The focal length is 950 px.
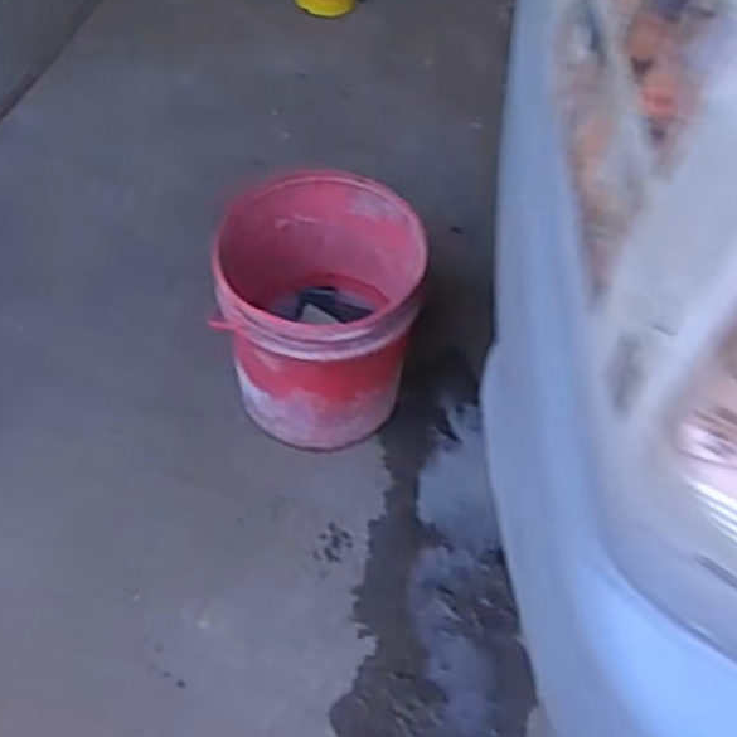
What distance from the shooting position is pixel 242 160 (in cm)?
201.5

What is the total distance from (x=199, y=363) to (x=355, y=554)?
42.7cm

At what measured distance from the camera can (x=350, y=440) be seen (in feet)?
5.30

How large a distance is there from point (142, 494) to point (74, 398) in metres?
0.23

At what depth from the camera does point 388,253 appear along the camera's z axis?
1545mm

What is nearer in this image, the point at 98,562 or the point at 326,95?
the point at 98,562

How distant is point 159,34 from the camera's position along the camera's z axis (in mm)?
2315

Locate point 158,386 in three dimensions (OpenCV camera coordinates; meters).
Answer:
(-0.362, 0.030, 1.615)

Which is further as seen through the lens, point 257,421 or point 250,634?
point 257,421

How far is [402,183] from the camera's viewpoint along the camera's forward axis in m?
1.83

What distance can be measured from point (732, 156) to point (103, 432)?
137.1 centimetres

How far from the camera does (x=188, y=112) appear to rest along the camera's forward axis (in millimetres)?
2086

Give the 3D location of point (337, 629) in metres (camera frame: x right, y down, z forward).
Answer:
(-0.048, 0.387, 1.435)

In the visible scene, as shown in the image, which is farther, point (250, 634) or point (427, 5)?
point (427, 5)

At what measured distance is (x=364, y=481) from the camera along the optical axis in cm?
157.8

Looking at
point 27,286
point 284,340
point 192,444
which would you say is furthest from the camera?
point 27,286

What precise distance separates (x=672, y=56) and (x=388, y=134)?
1.65m

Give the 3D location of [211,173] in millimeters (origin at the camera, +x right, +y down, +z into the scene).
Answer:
(-333, -413, 1962)

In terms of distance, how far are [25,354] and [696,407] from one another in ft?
4.93

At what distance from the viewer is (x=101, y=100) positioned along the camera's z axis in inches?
80.61

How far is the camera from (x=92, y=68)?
213.6cm

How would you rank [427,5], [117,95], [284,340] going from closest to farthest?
[284,340] → [117,95] → [427,5]

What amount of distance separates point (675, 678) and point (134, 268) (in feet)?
4.81
